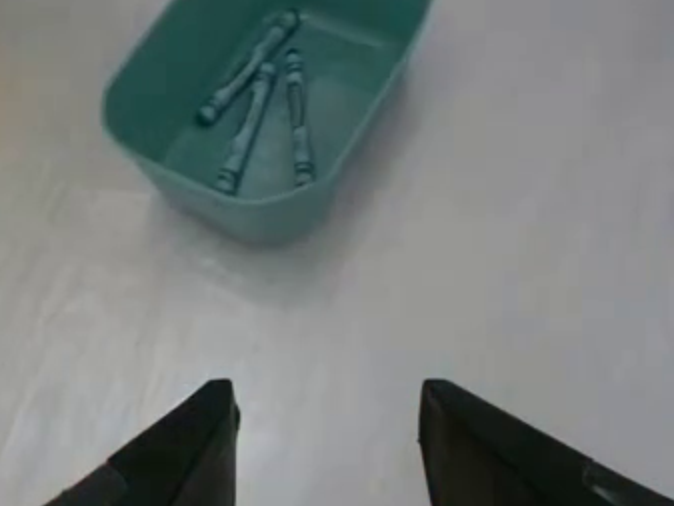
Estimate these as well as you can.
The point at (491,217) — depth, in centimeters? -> Looks like 31.7 centimeters.
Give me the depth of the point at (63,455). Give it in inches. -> 10.5 inches, roughly.
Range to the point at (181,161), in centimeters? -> 32.8 centimeters.
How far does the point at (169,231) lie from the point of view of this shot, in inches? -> Close to 12.5 inches.
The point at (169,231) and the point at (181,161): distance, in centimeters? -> About 3.8 centimeters.
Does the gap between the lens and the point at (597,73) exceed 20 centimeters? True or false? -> true
